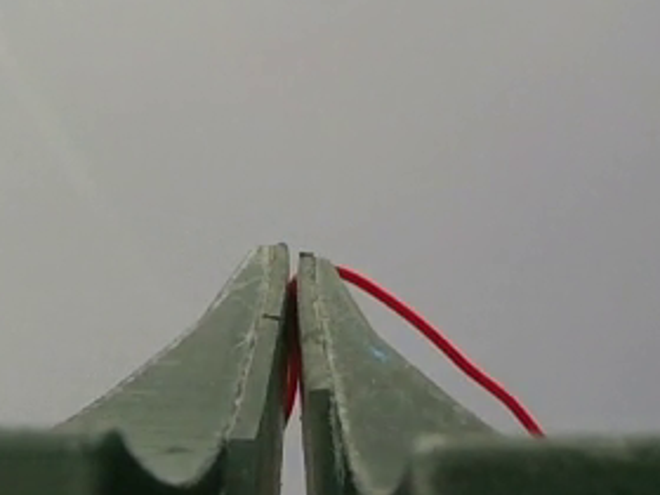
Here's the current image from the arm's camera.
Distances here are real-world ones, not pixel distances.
measured distance point (88,71) to point (90,161):
0.074 meters.
point (90,161) z distance from camera:
0.742 meters.
3D dist point (576,416) to point (507,281):
0.127 meters.
farther one between point (434,486) and point (36,185):
Point (36,185).
